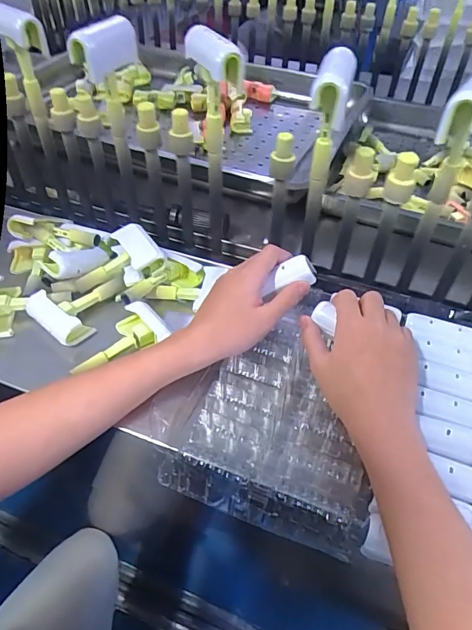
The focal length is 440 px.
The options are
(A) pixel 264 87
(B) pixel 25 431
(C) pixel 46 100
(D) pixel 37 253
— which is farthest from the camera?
(A) pixel 264 87

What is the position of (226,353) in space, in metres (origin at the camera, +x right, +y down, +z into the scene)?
(-0.009, 0.036, 0.411)

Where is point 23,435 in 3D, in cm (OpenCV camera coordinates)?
(-17.3, 9.8, 36.1)

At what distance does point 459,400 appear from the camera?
15.54 inches

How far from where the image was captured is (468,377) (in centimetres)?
41.5

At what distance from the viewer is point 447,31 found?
0.979m

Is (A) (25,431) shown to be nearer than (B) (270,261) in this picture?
Yes

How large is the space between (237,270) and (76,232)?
23.3 cm

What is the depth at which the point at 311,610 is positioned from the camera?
0.975 meters

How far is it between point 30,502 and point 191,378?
2.727 ft

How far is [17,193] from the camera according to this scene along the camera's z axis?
23.66 inches

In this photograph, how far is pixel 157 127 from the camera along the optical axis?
0.449 m

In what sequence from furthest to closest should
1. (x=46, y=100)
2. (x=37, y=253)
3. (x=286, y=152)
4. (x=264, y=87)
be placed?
1. (x=264, y=87)
2. (x=37, y=253)
3. (x=46, y=100)
4. (x=286, y=152)

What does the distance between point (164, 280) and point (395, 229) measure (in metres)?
0.327

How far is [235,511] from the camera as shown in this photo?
0.361 m

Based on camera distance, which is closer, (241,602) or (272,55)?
(272,55)

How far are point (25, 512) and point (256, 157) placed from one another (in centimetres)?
95.4

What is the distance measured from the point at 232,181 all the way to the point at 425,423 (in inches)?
14.05

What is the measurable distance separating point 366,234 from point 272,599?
2.801 feet

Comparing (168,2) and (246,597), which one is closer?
(168,2)

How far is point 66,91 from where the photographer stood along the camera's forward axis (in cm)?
45.0

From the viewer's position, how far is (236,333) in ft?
1.340

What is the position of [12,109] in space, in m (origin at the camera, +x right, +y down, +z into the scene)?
(-0.257, -0.236, 0.508)
